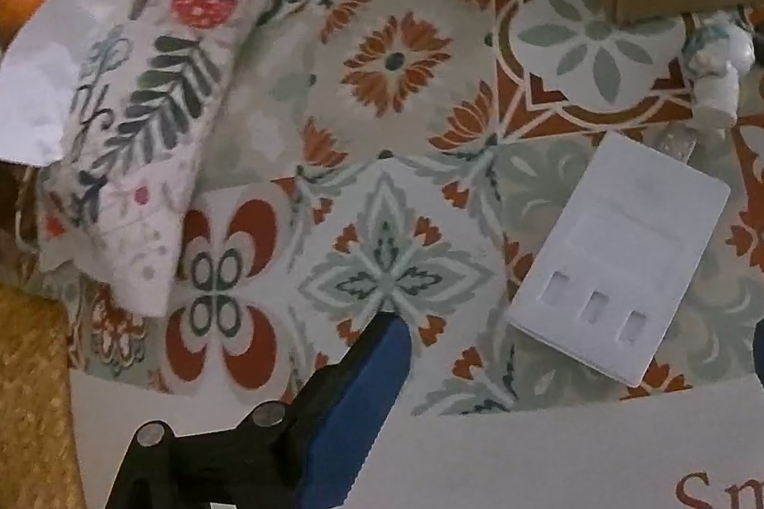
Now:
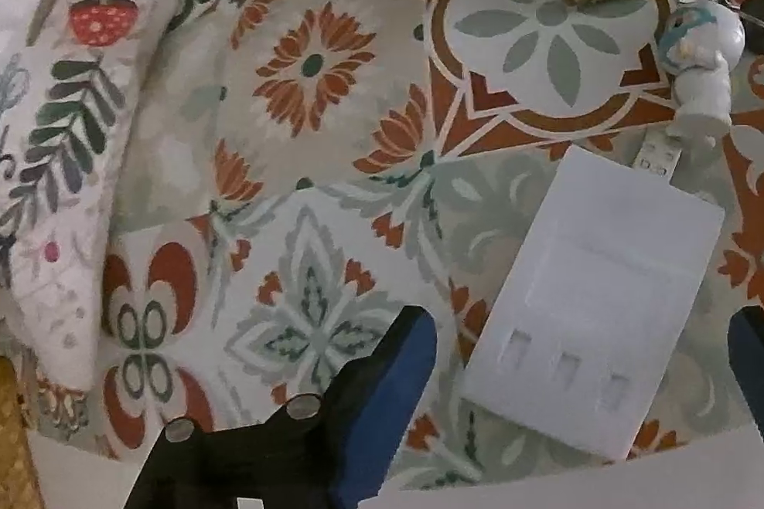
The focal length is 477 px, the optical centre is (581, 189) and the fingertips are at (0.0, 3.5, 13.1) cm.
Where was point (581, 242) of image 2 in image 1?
[611, 209]
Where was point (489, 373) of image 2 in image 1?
[532, 308]
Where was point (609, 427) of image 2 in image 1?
[626, 356]
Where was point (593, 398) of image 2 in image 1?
[615, 331]
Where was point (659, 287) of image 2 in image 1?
[672, 248]
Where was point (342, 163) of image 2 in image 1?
[419, 140]
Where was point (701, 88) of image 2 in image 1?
[714, 90]
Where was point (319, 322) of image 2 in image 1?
[388, 267]
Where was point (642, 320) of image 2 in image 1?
[658, 272]
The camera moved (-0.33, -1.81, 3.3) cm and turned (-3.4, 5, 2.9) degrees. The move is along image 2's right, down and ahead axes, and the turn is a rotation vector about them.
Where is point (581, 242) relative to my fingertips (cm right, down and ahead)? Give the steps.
Same point in image 1: (611, 209)
Lens distortion: small
With the camera's turn undone = (611, 209) rotated by (3.4, -5, -2.9) degrees = (570, 180)
Parallax in y = 180 - 242 = -62 px
Pixels from centre = 180 - 189 = -9 px
Depth = (focal length * move down - pixels from centre * move ahead) / parallax = (477 * (-1.81) - (-9) * 3.3) / (-62) = (-863.37 - (-29.7)) / (-62) = -833.67 / (-62) = 13.4 cm
Right of the camera = (x - centre x) * depth / focal length = (581 - 581) * 13.4 / 477 = 0.0 cm
Down from the camera = (y - centre y) * depth / focal length = (242 - 189) * 13.4 / 477 = 1.5 cm
From the fingertips = (right, down, depth) - fingertips = (0.0, 1.5, 13.4) - (0.0, 3.5, 13.1) = (0.0, -2.0, 0.3) cm
Between the fingers? no
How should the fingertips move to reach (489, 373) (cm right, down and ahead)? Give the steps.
Same point in image 1: (532, 308)
Lens distortion: too large to triangulate
Depth by eye ~ 11.3 cm
Right of the camera ~ -2.3 cm
Down from the camera ~ 4.7 cm
From the fingertips = (right, down, depth) - fingertips = (-2.3, 4.7, 11.3) - (0.0, 3.5, 13.1) = (-2.3, 1.2, -1.8) cm
Between the fingers? maybe
